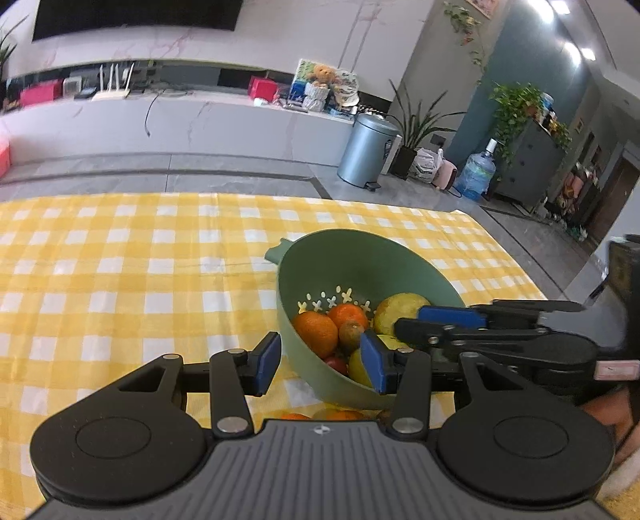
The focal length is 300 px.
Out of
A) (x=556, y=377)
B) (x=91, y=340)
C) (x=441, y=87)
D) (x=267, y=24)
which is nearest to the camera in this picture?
(x=556, y=377)

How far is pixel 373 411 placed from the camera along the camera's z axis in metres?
0.238

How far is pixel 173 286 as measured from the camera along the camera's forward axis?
0.292 meters

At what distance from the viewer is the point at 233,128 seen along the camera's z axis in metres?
1.401

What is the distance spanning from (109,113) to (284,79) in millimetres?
1032

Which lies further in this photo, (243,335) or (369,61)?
(369,61)

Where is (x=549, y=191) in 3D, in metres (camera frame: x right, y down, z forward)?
(3.306, -1.103, 3.275)

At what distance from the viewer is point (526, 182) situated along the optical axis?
8.406 ft

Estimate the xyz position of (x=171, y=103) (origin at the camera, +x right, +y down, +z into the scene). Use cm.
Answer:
(-73.2, -80.1, 116.9)

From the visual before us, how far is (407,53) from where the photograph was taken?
158.6cm

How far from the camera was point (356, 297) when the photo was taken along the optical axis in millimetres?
360

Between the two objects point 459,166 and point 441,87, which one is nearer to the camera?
point 441,87

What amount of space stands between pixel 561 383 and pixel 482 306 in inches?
4.40

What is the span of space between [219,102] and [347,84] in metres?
0.810

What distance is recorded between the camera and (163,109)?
1.169 metres

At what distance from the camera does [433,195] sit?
2.039m

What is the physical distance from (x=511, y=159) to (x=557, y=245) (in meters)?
1.229
